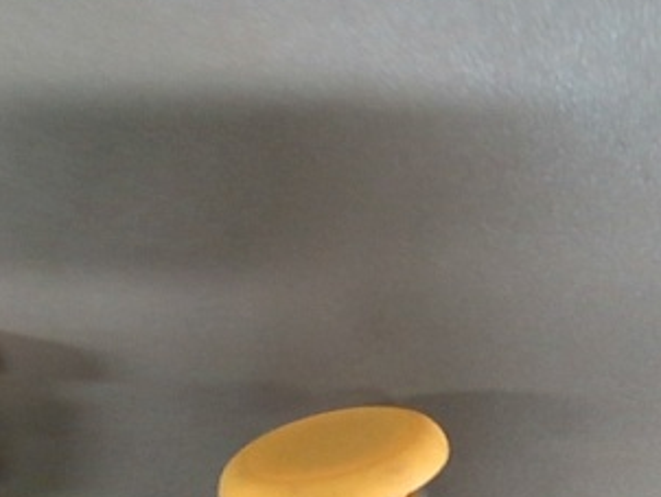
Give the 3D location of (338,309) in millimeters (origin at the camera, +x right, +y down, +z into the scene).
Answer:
(2, 12, 170)

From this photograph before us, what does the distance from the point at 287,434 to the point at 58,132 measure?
0.235ft

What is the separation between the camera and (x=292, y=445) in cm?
15.1

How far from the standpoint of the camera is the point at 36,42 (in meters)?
0.17

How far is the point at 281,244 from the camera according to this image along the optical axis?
0.17 m

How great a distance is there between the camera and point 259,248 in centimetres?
17.0

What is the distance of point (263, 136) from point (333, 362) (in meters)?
0.05

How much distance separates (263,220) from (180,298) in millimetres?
23

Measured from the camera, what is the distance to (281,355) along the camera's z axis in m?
0.17

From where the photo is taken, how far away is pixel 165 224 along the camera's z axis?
0.17 meters

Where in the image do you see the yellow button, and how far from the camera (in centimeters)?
(335, 471), 14.0 centimeters

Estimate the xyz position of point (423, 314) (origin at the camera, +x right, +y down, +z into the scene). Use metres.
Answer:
(0.019, 0.013, 0.169)

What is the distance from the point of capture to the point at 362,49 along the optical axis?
162 millimetres

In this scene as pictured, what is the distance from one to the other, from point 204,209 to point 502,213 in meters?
0.06

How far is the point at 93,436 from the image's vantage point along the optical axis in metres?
0.18
